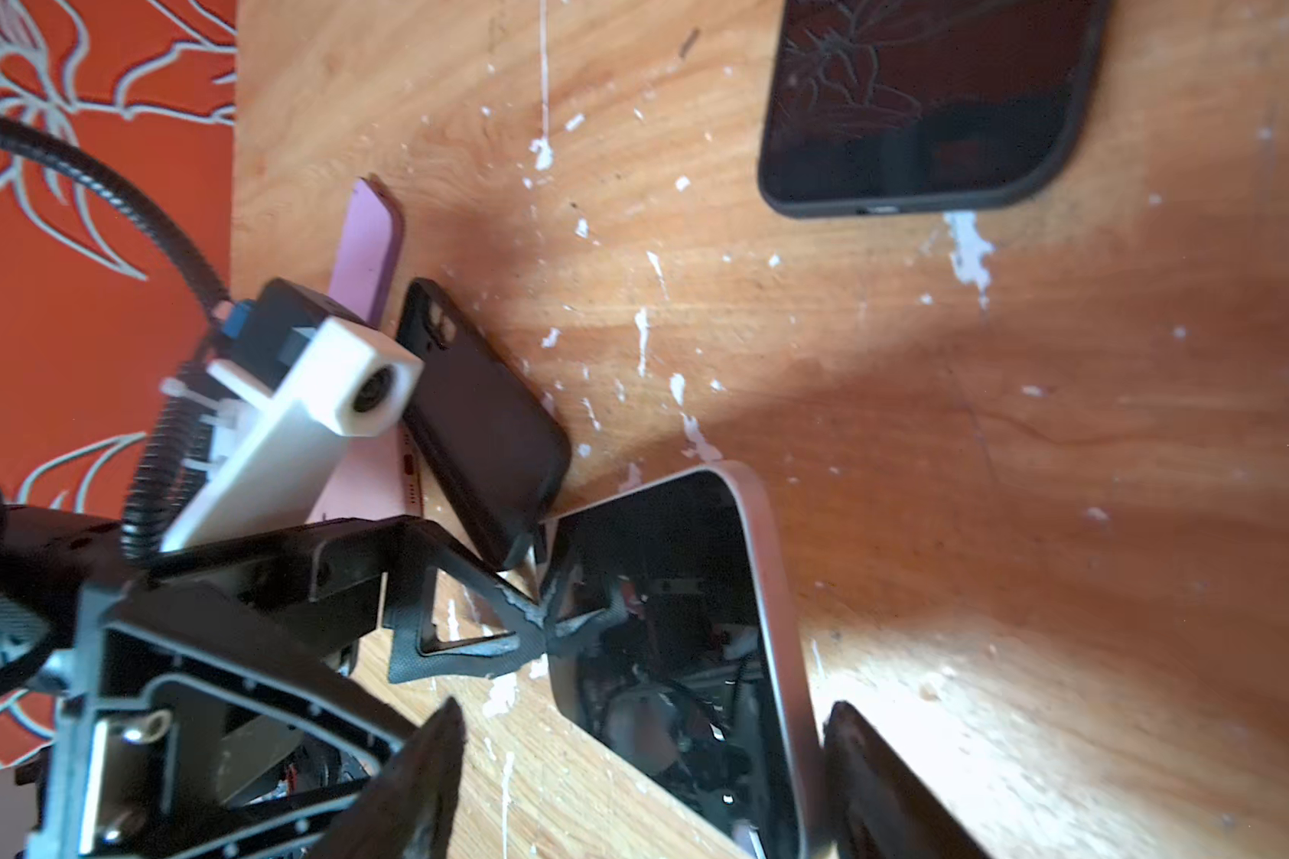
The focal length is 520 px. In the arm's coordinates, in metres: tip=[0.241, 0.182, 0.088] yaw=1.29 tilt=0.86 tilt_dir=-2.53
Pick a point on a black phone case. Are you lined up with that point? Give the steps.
Black phone case: at (493, 444)
Spot straight below the gripper: (702, 692)
Gap right in the picture ≈ -0.150 m
Gap up in the picture ≈ 0.052 m
Picture right, in the arm's axes = (cos(yaw), sin(yaw)) = (cos(1.29), sin(1.29)) = (0.277, 0.961)
Picture up, in the arm's axes = (-sin(yaw), cos(yaw)) = (-0.961, 0.277)
Move = gap right × picture right + gap up × picture up = -0.150 × (0.277, 0.961) + 0.052 × (-0.961, 0.277) = (-0.092, -0.130) m
Target = tip + move = (0.241, 0.182) + (-0.092, -0.130) = (0.149, 0.052) m
Distance to move = √((-0.092)² + (-0.130)²) = 0.159 m
Lined up (within 0.02 m)? 0.159 ≥ 0.02, so no
